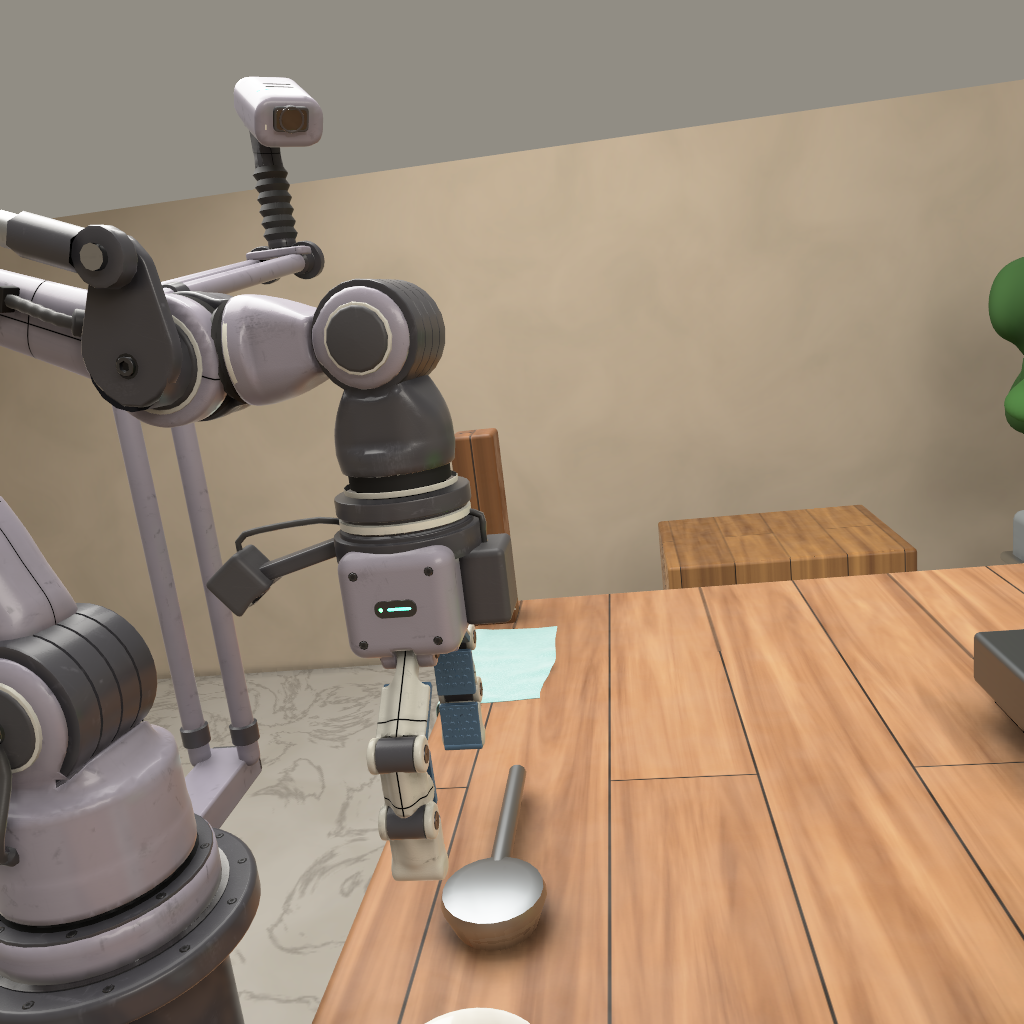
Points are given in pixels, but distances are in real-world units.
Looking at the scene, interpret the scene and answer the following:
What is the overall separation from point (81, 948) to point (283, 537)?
2756 millimetres

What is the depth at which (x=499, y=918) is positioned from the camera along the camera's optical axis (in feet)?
1.903

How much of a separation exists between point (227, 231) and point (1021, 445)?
2.691 meters

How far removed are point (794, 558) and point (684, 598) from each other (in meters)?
0.958

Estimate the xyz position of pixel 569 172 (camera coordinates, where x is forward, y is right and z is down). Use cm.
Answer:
(274.2, 18.2, -107.2)

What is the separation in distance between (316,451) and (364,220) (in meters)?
0.797

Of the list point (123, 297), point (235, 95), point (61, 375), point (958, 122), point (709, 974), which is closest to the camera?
point (123, 297)

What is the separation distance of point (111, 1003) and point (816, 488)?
2755 millimetres

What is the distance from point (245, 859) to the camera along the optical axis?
1.805 feet

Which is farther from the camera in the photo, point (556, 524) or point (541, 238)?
point (556, 524)

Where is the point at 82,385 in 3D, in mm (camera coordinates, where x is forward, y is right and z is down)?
(3087, -1528, -450)

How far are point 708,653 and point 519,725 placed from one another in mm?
261

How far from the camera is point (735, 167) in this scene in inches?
105.74

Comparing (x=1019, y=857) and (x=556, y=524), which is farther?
(x=556, y=524)

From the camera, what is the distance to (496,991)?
55.3 cm

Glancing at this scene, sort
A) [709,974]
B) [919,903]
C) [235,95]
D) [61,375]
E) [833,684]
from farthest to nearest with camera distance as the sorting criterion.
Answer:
1. [61,375]
2. [833,684]
3. [235,95]
4. [919,903]
5. [709,974]

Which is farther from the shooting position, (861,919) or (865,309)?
(865,309)

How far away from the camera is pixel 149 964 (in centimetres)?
46.7

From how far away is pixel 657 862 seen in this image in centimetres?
66.0

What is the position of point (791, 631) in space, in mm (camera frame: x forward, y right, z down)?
(1059, 341, 146)

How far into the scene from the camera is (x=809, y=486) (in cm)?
289.4

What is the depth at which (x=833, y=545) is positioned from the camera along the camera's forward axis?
6.974ft

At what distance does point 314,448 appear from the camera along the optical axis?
10.005 feet
